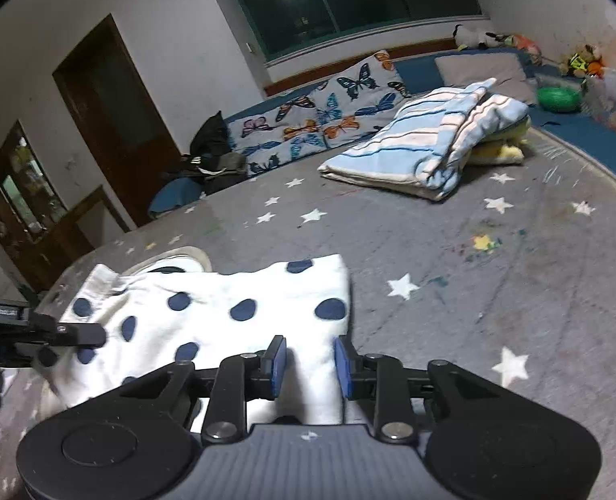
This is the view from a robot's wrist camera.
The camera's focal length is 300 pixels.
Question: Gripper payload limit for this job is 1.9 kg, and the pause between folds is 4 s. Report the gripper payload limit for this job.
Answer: 1.9 kg

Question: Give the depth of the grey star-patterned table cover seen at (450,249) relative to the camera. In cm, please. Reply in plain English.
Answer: Approximately 21.0 cm.

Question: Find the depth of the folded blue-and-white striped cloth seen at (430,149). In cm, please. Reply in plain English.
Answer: It's roughly 26.6 cm from the lens.

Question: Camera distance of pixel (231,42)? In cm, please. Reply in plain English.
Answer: It's 161.9 cm away.

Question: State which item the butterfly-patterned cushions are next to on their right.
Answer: The butterfly-patterned cushions are next to the folded striped cloth.

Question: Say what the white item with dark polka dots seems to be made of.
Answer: fabric

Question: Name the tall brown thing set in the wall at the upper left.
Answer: a door

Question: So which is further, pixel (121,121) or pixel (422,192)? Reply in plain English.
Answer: Looks like pixel (121,121).

